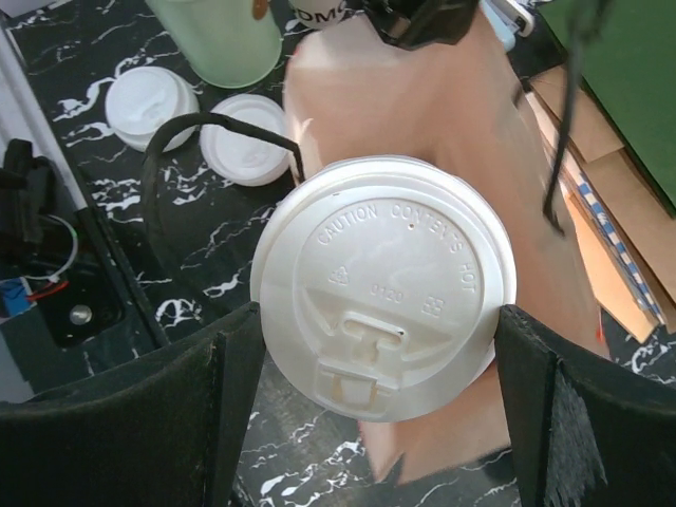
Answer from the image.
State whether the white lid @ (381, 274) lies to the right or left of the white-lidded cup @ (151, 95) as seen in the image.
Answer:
right
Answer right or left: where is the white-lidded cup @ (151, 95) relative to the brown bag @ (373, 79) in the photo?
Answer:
left
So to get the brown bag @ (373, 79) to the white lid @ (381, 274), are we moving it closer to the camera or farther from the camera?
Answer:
closer
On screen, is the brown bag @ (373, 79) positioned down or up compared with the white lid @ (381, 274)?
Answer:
up
